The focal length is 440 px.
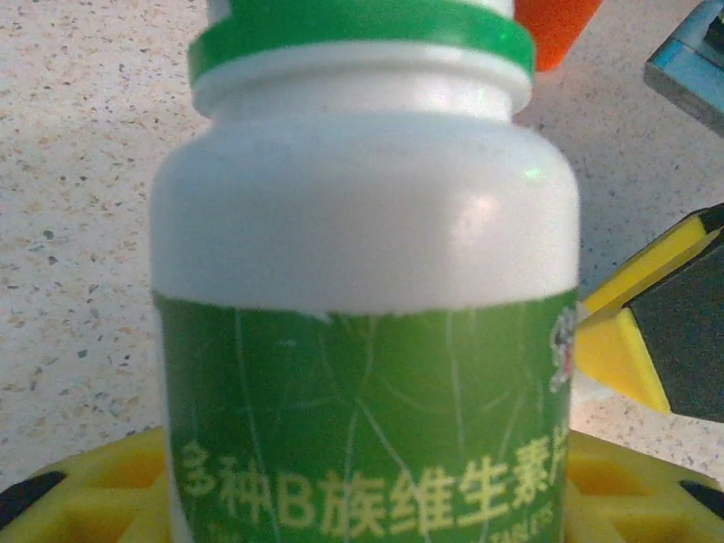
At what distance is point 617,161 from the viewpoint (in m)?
0.284

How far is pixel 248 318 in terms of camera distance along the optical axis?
43mm

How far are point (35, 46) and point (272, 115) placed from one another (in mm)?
243

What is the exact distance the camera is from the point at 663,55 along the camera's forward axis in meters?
0.140

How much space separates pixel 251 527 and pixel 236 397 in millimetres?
14

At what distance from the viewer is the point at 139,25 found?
0.240m

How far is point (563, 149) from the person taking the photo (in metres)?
0.277

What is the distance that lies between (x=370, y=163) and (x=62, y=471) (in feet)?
0.202

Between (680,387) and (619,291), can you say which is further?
(619,291)

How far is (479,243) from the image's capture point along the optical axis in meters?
0.044

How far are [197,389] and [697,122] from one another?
1.371 ft

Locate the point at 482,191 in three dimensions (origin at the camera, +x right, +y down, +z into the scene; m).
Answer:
(0.012, -0.008, 0.044)

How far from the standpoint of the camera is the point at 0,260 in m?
0.159

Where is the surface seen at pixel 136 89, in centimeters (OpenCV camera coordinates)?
(-11.2, -8.9, 21.6)

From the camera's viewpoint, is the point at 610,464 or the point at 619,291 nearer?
the point at 610,464

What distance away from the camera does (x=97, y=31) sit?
0.755 feet

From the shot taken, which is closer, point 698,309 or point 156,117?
point 698,309

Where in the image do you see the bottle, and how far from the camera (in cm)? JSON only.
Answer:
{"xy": [362, 284], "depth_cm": 4.2}
